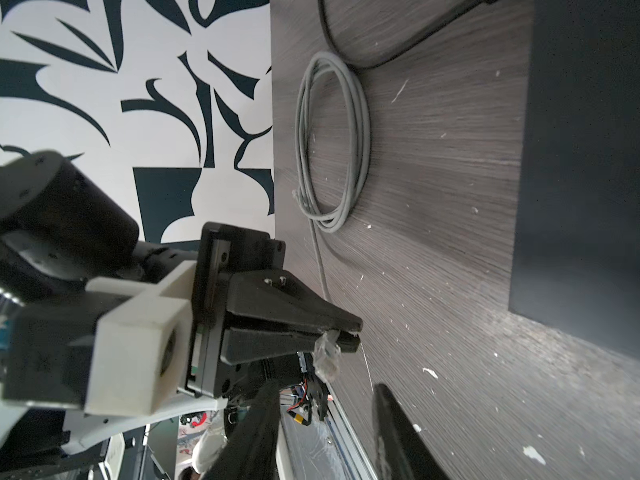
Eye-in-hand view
Q: nearer the camera? the spot at (539, 445) or the spot at (284, 195)
A: the spot at (539, 445)
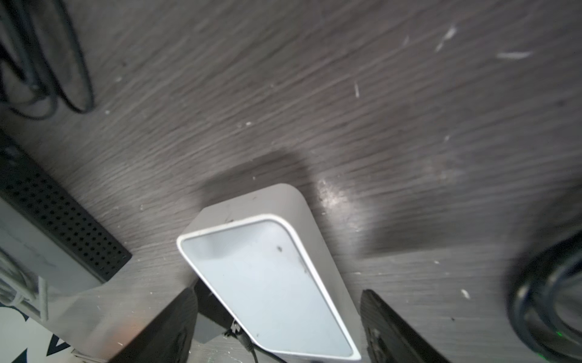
Q: nearer the camera? the spot at (129, 77) or the spot at (418, 114)
A: the spot at (418, 114)
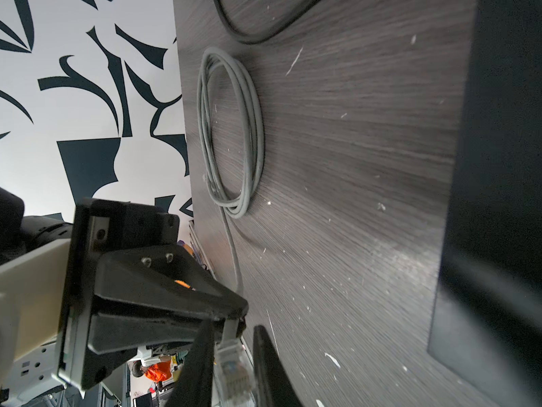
Q: nearer the camera? the spot at (24, 322) or the spot at (226, 144)
A: the spot at (24, 322)
